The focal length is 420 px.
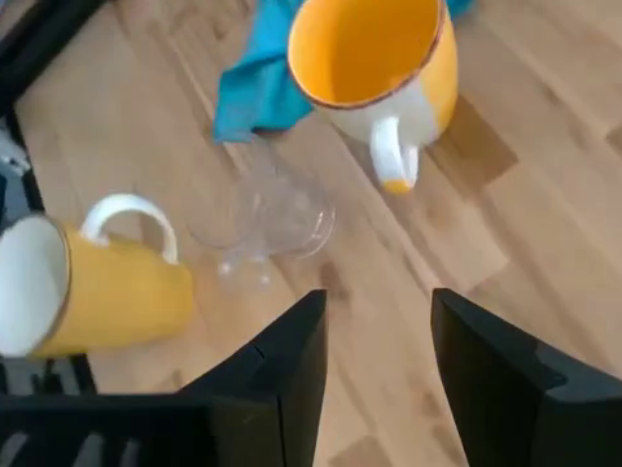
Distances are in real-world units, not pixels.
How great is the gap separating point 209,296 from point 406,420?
7.31 inches

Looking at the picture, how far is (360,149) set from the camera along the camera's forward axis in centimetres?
31.5

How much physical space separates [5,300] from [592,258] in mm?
382

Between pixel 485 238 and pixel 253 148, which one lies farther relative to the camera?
pixel 253 148

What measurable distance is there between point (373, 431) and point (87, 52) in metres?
0.514

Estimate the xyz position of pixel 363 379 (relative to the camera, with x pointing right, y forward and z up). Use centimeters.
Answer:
(3.6, 28.5, -10.0)

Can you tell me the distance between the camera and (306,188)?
13.07 inches

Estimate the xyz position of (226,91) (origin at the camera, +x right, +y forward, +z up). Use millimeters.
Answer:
(-75, 383, 127)

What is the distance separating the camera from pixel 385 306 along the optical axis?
286mm

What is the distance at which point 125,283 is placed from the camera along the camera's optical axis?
0.306 m

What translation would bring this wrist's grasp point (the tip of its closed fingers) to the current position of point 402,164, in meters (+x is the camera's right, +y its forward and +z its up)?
(0.030, 0.116, 0.056)

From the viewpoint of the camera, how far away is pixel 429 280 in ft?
0.901

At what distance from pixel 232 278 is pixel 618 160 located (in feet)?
0.932

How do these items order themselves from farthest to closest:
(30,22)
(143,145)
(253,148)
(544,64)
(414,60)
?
(30,22)
(143,145)
(253,148)
(544,64)
(414,60)

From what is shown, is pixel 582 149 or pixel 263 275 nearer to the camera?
pixel 582 149

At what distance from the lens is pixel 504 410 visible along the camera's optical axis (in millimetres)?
65

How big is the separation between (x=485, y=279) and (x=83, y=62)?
50.6cm

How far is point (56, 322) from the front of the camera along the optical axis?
262mm

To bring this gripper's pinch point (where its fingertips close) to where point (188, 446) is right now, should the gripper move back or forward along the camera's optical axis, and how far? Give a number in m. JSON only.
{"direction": "back", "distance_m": 0.071}

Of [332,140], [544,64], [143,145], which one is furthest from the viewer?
[143,145]

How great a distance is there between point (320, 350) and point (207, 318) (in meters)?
0.284

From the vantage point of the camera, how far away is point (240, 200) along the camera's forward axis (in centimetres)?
36.1

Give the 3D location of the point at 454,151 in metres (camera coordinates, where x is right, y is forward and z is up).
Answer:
(0.099, 0.281, 0.057)

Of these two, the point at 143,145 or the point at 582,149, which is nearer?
the point at 582,149

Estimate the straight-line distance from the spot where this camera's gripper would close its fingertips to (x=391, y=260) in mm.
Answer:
185

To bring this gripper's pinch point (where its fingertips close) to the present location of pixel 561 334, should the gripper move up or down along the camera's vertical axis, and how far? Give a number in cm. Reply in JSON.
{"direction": "down", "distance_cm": 4.0}

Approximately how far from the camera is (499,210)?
261mm
